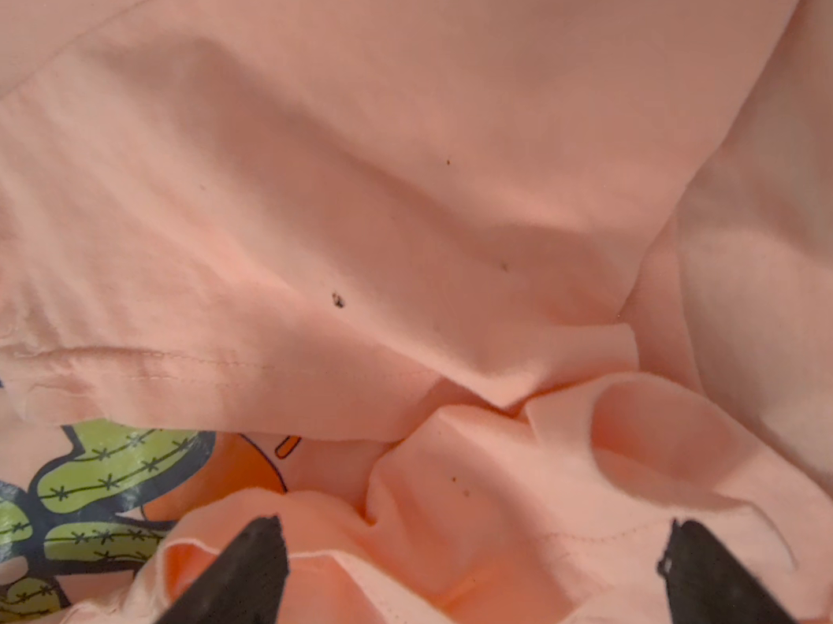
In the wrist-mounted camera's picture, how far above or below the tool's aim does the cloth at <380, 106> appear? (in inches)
up: 2.1 inches

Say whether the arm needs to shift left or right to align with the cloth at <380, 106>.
left

